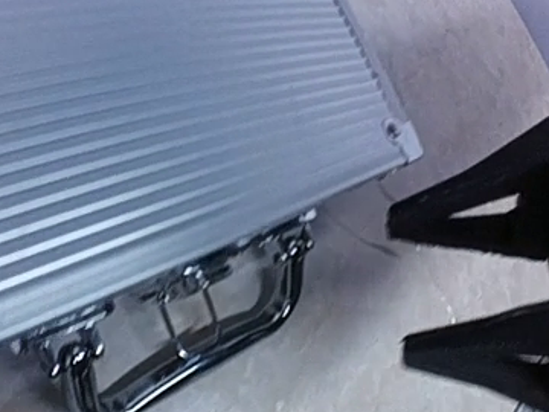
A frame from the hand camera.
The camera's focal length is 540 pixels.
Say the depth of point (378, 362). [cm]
Approximately 25.5 cm
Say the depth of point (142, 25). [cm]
Approximately 14.7 cm
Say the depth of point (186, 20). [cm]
Approximately 15.7 cm
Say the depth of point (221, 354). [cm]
Approximately 19.8 cm
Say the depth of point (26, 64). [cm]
Approximately 12.1 cm
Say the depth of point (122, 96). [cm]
Approximately 13.5 cm
